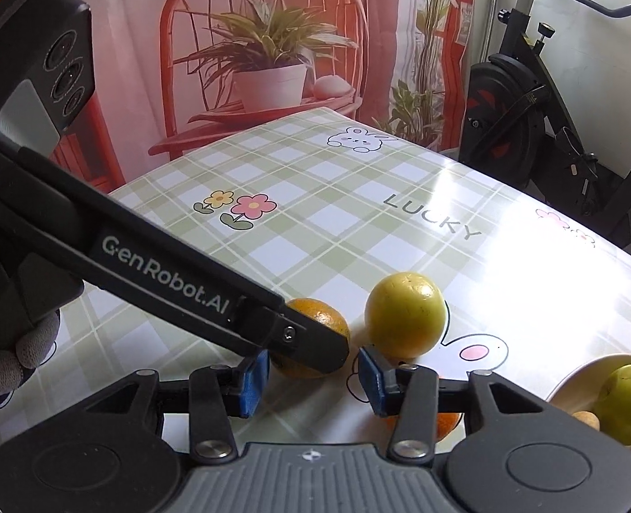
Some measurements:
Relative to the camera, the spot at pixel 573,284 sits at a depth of 21.3cm.
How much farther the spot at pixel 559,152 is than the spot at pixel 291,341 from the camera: 65.1cm.
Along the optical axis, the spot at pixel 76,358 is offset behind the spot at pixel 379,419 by 2.7cm.
